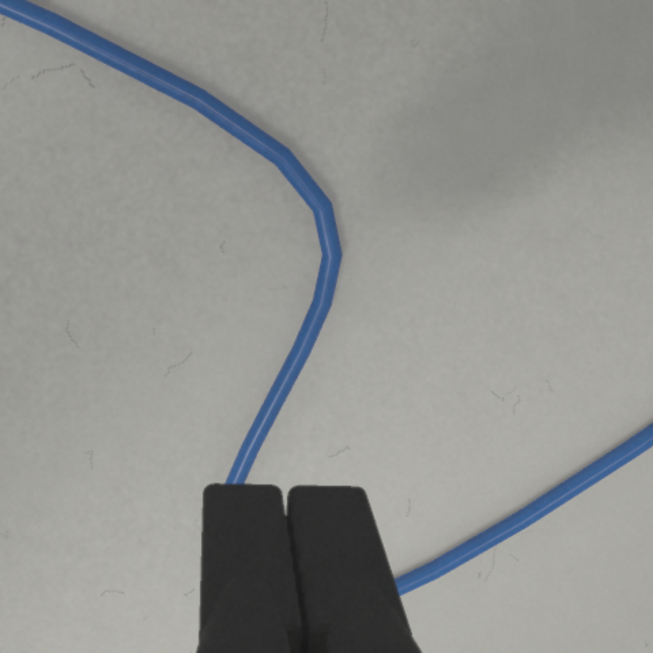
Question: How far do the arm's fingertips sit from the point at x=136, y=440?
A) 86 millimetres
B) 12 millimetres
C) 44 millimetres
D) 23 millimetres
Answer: A) 86 millimetres

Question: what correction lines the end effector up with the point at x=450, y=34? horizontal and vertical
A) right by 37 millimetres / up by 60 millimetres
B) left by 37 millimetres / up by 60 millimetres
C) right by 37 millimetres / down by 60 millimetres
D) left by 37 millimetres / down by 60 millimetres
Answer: A) right by 37 millimetres / up by 60 millimetres

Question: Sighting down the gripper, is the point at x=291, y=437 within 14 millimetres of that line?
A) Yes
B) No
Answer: B) No

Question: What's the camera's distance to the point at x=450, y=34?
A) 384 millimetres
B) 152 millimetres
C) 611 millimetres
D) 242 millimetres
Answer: B) 152 millimetres

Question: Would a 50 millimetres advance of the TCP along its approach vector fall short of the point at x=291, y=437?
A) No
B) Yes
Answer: B) Yes

